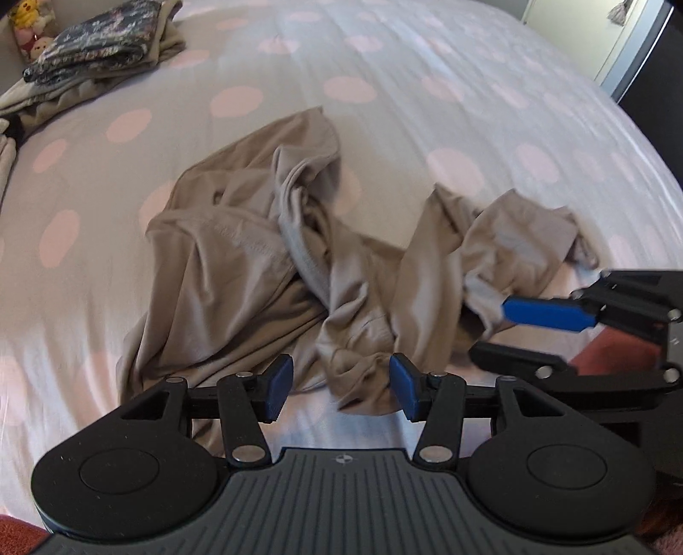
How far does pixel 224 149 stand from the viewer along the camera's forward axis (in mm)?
290

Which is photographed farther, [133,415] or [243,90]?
[243,90]

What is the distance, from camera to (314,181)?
288 mm

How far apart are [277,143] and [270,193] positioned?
3.86 inches

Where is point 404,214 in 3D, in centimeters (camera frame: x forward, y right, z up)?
(28.3, 5.6, 6.5)

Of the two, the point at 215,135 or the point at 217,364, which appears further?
the point at 215,135

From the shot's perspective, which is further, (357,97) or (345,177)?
(357,97)

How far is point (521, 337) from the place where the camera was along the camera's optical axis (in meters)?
0.249

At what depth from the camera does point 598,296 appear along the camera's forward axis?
0.421 feet

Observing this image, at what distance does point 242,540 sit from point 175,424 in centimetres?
4.0

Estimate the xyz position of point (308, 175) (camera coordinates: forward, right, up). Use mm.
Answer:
(205, -23, 74)

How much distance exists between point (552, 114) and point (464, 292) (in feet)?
1.606

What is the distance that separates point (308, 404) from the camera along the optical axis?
0.213 meters

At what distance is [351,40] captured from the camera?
17.42 inches

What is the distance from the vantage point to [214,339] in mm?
187

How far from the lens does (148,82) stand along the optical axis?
350 millimetres

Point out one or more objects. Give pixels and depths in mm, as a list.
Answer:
- garment (265, 255): 203 mm
- bed (427, 64): 429 mm

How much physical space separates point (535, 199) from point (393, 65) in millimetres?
301
